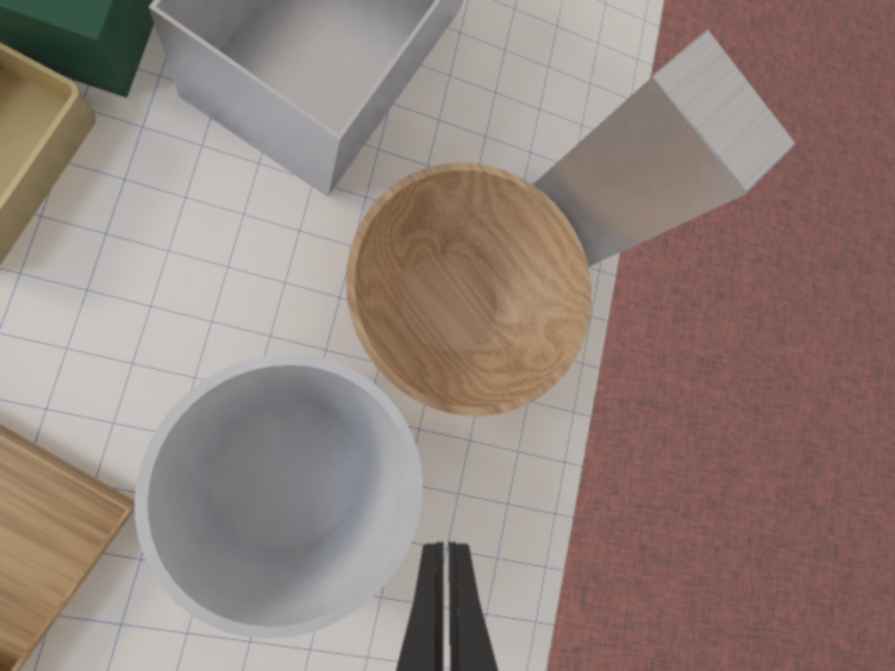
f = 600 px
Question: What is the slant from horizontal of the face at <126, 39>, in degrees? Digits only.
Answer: 90

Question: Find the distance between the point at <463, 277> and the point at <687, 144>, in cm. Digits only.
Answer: 16.2

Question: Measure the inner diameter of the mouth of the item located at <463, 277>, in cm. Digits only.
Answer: 13.2

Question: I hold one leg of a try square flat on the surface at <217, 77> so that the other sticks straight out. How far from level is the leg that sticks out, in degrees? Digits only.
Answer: 0

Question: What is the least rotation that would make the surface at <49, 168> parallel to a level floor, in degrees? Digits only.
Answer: 90

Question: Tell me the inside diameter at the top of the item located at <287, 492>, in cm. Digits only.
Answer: 11.3

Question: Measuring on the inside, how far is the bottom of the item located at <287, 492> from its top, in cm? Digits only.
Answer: 7.6

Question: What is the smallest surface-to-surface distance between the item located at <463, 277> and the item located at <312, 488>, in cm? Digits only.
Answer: 1.2

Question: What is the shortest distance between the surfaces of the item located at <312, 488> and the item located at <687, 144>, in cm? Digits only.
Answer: 15.7

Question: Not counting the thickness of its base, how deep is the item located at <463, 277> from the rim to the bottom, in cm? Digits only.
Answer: 5.2

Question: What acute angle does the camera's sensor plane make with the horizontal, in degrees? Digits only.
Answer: 17

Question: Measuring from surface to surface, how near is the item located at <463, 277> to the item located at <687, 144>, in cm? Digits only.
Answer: 0.7

